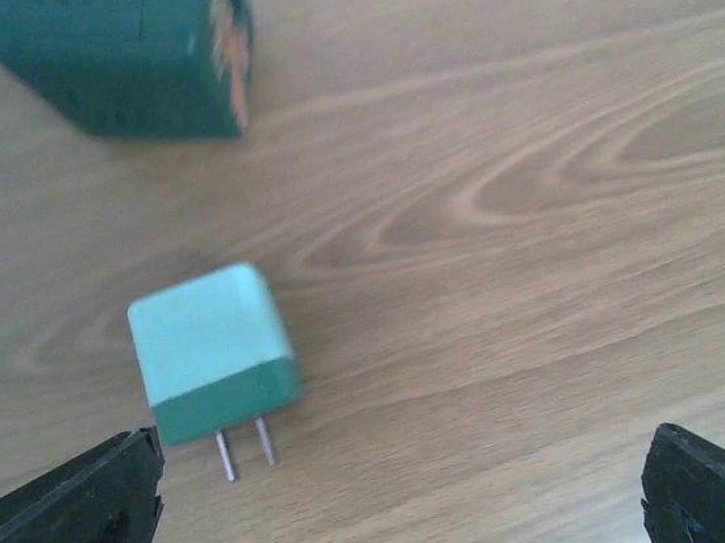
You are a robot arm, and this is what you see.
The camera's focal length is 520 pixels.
### What is the two-direction offset between the gripper axis and the dark green socket @ (x=128, y=41)? Reply in plain English.
Shift it 0.072 m to the left and 0.070 m up.

